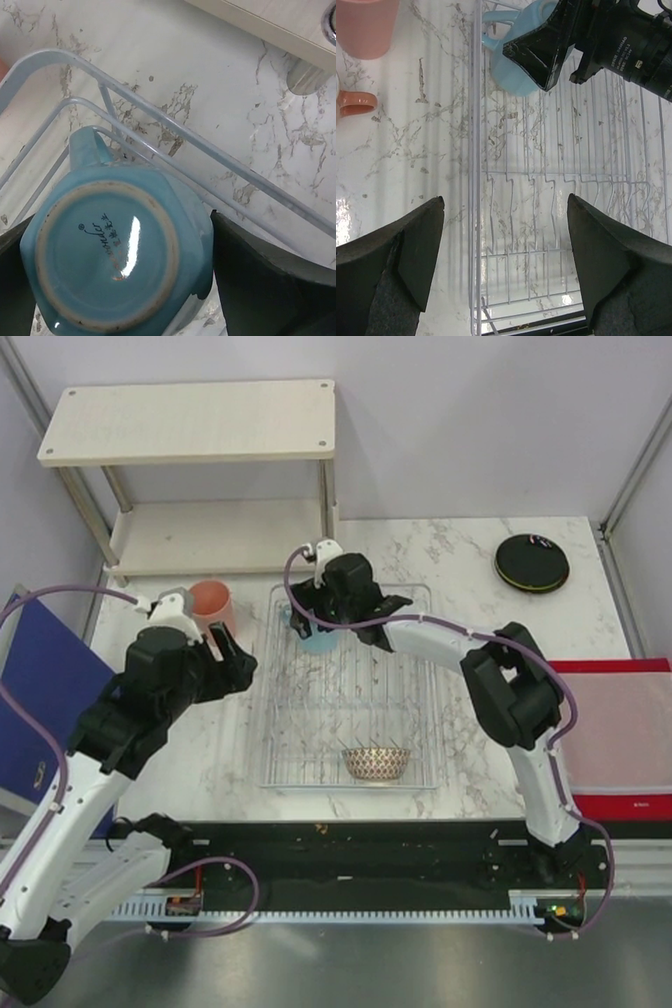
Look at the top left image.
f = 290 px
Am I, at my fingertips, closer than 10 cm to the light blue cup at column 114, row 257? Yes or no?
yes
